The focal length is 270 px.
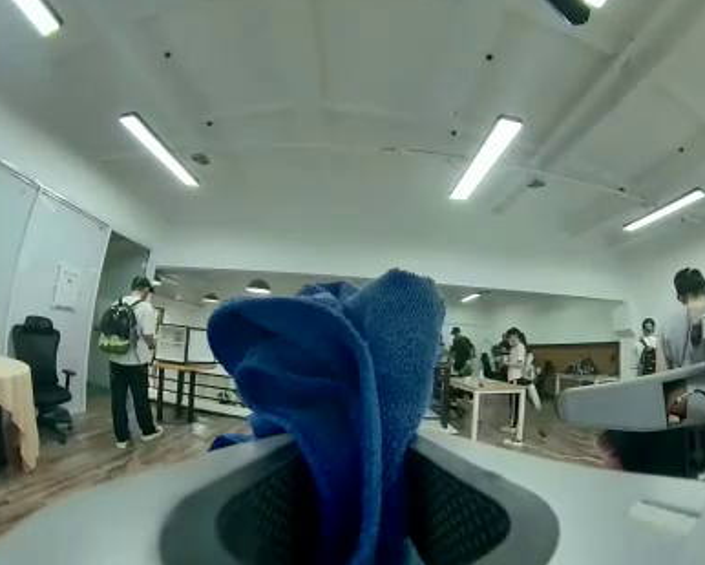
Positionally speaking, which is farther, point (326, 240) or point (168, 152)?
point (326, 240)

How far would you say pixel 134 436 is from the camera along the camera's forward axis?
2226 millimetres

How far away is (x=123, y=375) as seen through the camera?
214.4cm

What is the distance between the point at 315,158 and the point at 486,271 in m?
3.05

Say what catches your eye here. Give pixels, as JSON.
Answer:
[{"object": "cloth", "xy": [333, 419]}]

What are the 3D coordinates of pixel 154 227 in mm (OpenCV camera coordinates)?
(-3099, -877, 3786)

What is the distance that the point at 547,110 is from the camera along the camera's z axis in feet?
7.57

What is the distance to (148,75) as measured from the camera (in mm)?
2150

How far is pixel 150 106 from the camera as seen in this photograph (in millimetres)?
2552

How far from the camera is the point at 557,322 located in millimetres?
5071

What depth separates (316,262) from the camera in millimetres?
3984

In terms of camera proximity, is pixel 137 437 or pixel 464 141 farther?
pixel 464 141

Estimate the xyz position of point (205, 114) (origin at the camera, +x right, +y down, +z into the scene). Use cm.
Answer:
(-178.3, -204.2, 285.4)

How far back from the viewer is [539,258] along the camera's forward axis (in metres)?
4.05

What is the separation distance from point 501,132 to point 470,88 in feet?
3.28

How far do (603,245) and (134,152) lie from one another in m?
7.78

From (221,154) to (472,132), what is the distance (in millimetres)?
3330

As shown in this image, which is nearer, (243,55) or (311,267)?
(243,55)
